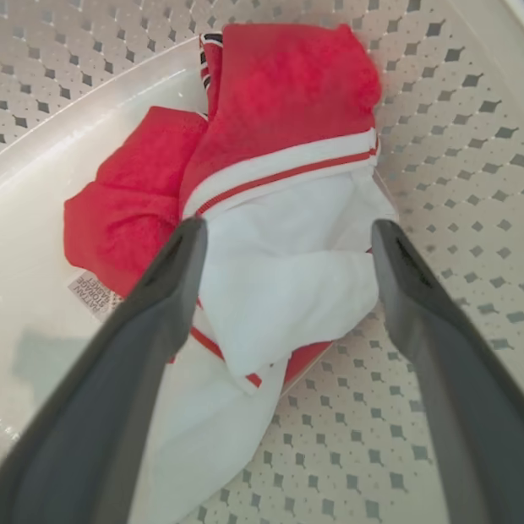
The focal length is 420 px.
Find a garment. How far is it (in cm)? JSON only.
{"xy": [260, 165], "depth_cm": 17.7}
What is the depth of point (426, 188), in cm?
22.4
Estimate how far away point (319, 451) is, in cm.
19.3
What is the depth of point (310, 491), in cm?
17.9
